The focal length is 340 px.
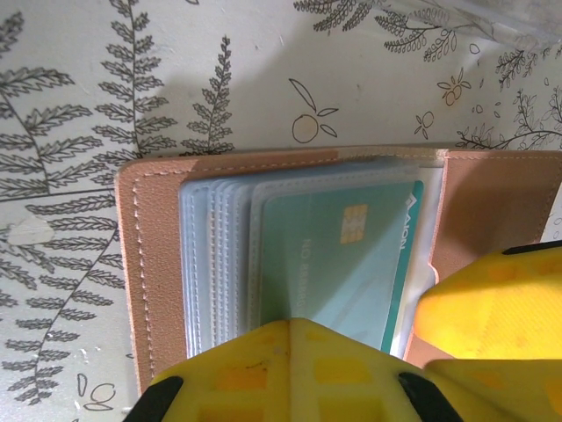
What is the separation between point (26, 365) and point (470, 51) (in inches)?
6.30

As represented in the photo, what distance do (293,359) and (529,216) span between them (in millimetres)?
131

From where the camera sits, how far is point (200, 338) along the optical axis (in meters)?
0.09

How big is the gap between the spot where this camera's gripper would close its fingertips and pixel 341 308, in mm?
18

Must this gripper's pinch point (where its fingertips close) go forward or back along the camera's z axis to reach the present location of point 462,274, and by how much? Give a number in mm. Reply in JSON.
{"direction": "forward", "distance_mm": 18}

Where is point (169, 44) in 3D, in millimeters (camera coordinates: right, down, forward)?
(-24, -35, 70)

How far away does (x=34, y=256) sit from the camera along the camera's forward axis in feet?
0.23

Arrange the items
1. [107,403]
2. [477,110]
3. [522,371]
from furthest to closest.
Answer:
[477,110], [107,403], [522,371]

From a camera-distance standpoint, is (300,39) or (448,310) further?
(448,310)

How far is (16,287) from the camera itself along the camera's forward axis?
0.230 ft

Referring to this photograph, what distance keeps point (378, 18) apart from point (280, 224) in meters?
0.07

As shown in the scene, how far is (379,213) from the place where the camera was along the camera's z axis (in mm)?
97

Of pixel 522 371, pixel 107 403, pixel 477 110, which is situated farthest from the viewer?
pixel 477 110

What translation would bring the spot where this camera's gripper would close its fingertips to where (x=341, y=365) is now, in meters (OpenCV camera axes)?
(0.010, -0.003, -0.024)

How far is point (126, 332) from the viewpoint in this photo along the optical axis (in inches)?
3.39

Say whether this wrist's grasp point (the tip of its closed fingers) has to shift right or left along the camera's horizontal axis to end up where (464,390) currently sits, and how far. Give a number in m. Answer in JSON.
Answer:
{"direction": "right", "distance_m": 0.035}

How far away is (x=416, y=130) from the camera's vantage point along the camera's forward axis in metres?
0.12

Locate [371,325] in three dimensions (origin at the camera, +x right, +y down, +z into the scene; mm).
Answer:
(29, 38, 113)

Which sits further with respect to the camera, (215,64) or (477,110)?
(477,110)

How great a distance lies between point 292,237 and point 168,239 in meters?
0.03

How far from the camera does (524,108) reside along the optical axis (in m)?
0.15

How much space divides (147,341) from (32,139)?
53 mm

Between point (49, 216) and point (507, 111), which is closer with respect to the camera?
point (49, 216)

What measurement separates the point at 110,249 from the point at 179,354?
35 mm

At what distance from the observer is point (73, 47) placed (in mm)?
63

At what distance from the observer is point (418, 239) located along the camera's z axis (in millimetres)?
116

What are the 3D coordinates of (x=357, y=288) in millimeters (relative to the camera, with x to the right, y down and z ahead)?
(22, 23, 103)
